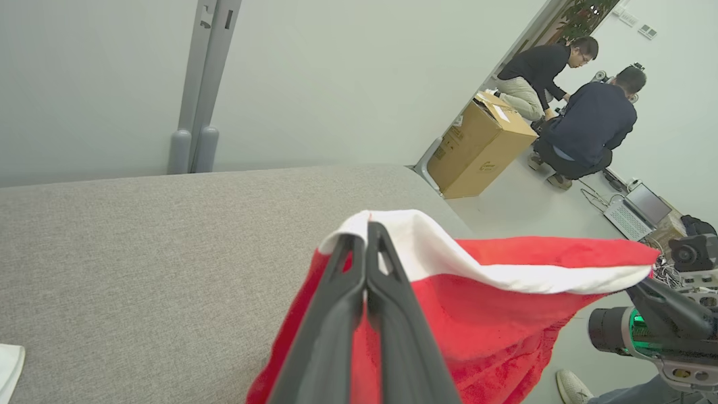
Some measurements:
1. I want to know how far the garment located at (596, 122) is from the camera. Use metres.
It's about 2.008 metres away.
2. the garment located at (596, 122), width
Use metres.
Around 0.497 metres across.
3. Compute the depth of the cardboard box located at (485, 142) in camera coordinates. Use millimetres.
Approximately 1257 millimetres.
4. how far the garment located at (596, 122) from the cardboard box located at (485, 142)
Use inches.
It's about 51.0 inches.
